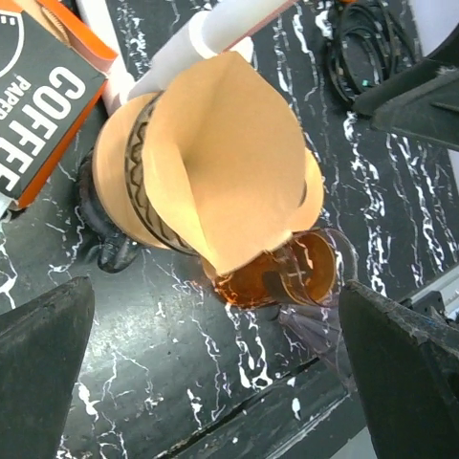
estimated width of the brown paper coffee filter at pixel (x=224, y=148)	9.9 centimeters
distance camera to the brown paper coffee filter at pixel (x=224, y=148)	28.1 centimeters
